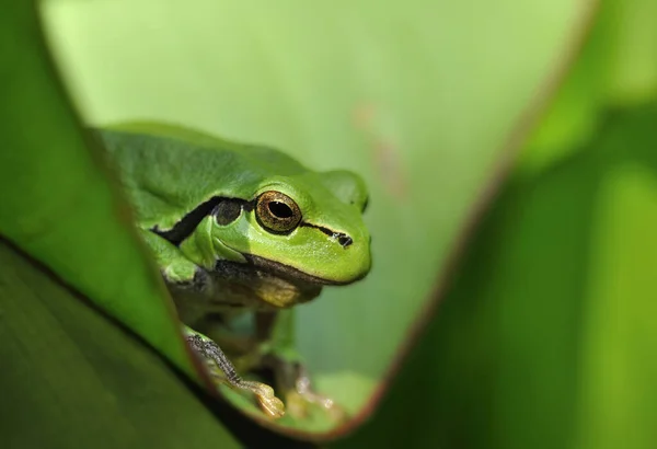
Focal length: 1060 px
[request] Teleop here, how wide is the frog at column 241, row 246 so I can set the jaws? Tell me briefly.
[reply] Looks like 0.8 in.
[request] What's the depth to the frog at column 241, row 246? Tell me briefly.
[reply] Close to 3.5 in.
